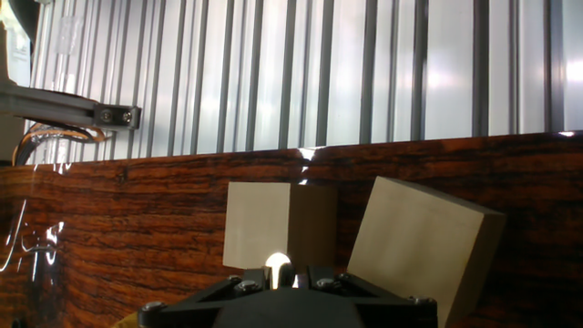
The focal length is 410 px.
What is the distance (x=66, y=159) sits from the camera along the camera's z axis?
59.5 cm

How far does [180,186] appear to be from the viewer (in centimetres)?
42.9

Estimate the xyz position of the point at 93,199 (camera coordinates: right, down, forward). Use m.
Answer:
(-0.259, 0.050, 0.533)

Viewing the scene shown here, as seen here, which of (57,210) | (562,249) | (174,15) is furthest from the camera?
(57,210)

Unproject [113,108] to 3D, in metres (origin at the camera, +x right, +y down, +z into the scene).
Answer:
(-0.216, -0.061, 0.494)

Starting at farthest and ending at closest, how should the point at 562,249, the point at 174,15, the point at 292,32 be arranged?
the point at 174,15 → the point at 292,32 → the point at 562,249

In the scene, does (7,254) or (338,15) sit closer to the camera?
(338,15)

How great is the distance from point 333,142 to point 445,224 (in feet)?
0.441

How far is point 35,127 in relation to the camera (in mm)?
655

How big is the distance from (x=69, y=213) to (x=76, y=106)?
176mm

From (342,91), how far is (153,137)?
0.823ft

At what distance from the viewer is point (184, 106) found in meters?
0.444

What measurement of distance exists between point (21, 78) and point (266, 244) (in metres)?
0.890

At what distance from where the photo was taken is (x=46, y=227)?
605 millimetres

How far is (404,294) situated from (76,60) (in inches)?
23.44

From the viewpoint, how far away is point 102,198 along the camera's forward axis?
0.520m

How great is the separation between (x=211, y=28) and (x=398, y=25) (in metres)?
0.212

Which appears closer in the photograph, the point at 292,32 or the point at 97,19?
the point at 292,32

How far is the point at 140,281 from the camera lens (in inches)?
17.69

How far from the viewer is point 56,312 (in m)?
0.556

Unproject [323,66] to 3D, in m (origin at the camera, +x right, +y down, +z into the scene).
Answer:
(0.024, -0.077, 0.338)

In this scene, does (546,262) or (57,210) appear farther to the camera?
(57,210)

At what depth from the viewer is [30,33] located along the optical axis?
0.786m
